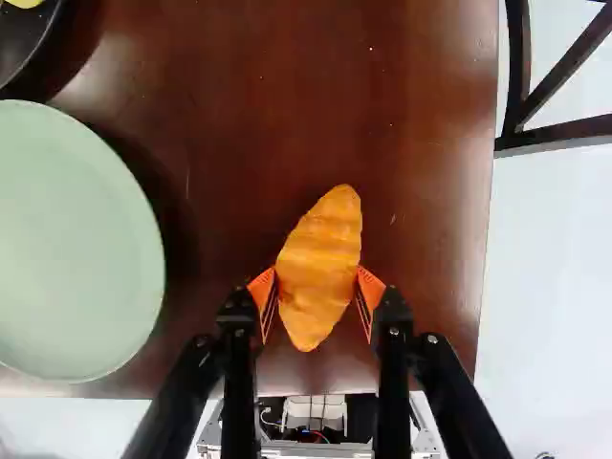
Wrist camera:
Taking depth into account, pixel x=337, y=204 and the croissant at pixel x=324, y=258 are 41 millimeters apart.
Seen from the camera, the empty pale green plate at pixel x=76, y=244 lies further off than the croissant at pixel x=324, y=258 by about 27 millimeters.
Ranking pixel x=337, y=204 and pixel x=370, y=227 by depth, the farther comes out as pixel x=370, y=227.
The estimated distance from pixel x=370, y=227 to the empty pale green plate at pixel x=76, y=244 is 254 millimeters.
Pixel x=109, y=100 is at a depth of 183 millimeters.
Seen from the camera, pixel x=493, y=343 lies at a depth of 1014 millimeters.
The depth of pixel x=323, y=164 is 189 millimeters.
